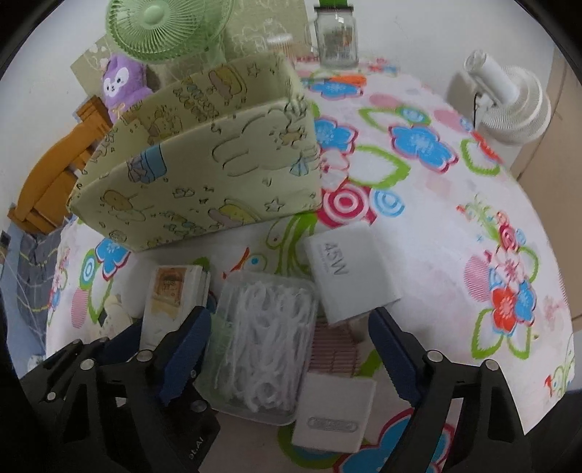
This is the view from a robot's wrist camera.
Measured in 3D, the distance from the spot at 346,229 to the small white case at 334,419 is 11.3 centimeters.
The estimated depth of the spot at 102,261 from the camera is 20.8 centimeters.
Between the spot at 359,328 and the small white case at 334,419, the one that lies farther from the camera is the spot at 359,328.
The actual distance between the spot at 318,78 and the spot at 174,307 is close to 40.1 centimeters.
Seen from the camera, the spot at 318,78 lies at a depth of 30.5 centimeters.
